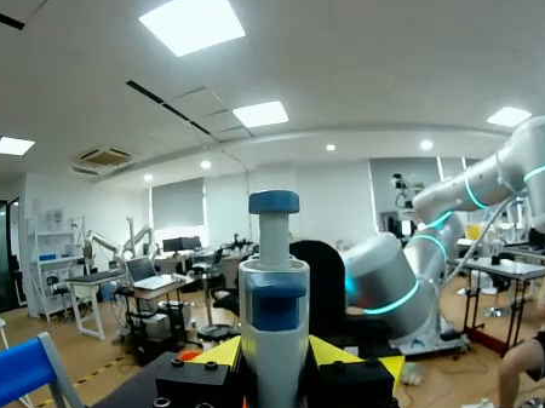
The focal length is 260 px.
(1) Which is further off, pixel (274, 36) or pixel (380, 67)? Answer in a sentence.
Solution: That would be pixel (380, 67).
(2) What distance is pixel (86, 132) from the camera at? Give it in meters. Round it. Answer in a sentence.
Solution: That's 2.6 m.
(3) Determine whether pixel (159, 281) or pixel (95, 168) is closer to the camera. Tell me briefly.
Solution: Pixel (159, 281), I think.
